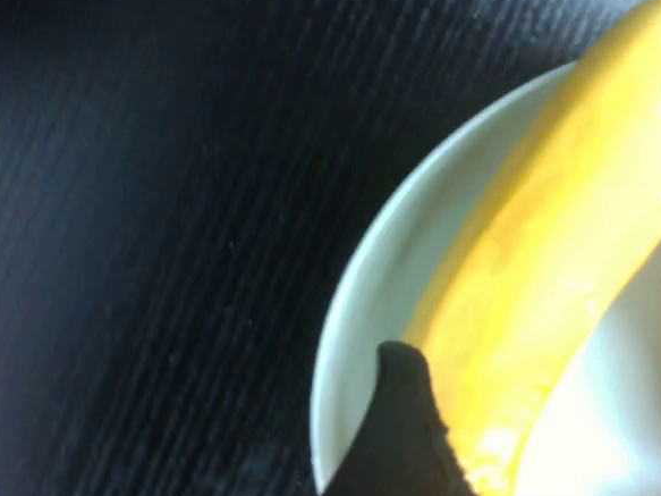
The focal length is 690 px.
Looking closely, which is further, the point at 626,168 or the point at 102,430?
the point at 102,430

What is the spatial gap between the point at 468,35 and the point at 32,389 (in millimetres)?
156

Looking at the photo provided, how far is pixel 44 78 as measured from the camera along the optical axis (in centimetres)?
18.4

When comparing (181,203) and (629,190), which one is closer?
(629,190)

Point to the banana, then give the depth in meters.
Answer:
[548, 269], 0.138 meters

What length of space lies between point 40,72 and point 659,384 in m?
0.186

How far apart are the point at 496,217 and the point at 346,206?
0.179ft

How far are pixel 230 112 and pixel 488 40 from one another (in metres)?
0.069

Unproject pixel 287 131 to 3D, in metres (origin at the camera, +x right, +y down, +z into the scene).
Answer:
(-0.012, -0.031, 0.185)

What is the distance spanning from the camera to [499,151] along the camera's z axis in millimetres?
166

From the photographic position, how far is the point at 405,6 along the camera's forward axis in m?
0.179

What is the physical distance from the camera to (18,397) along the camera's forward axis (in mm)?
199

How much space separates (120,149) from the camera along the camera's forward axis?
0.187 m

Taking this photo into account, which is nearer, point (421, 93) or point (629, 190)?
point (629, 190)

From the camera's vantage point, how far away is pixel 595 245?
137 millimetres

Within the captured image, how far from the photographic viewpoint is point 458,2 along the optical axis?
178mm

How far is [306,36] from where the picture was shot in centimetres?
18.1

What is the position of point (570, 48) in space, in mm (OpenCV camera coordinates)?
(61, -51, 179)
